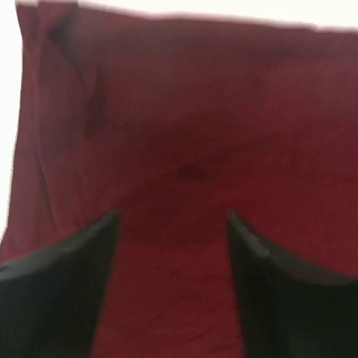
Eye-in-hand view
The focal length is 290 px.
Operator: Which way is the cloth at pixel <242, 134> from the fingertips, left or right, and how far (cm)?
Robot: right by 4.6
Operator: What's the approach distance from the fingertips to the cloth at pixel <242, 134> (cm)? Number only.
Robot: 7.0
